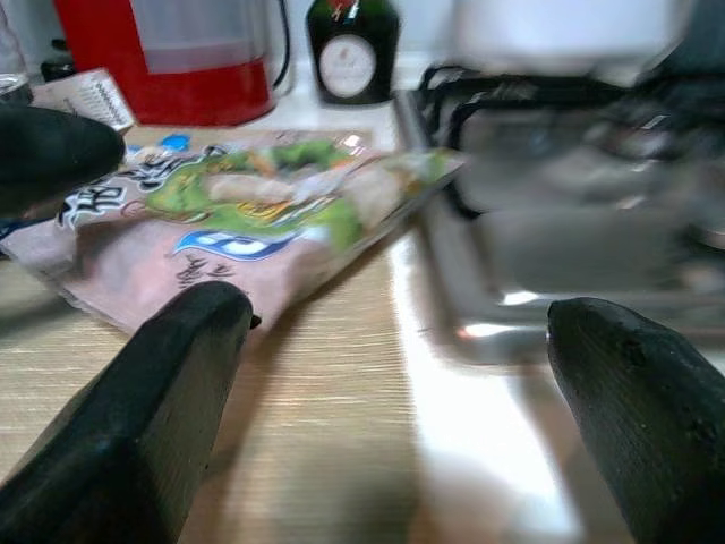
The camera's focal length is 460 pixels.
From the point at 332,95 to the pink bag seen at 250,209 it is thirty-six centimetres.
Checking the point at 441,347 against the point at 491,256, the farther from the camera turns out to be the point at 491,256.
The camera's distance to the pink bag seen at 250,209 is greater than its distance to the point at 299,237 by two centimetres.
Along the camera's viewing axis, the point at 566,457 is eleven centimetres out.
